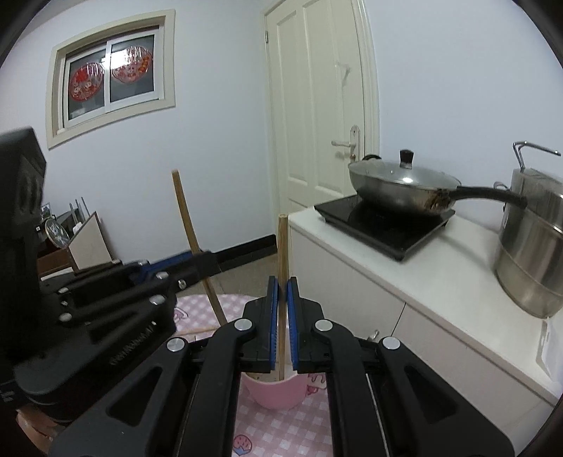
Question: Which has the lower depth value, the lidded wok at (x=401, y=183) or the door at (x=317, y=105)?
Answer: lidded wok

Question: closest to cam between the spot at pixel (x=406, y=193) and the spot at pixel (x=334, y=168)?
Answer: spot at pixel (x=406, y=193)

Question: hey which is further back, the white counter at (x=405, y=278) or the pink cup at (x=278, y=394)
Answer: white counter

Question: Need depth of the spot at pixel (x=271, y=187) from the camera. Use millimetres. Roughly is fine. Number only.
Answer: 1749

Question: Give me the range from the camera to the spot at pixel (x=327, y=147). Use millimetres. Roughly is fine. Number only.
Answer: 1078

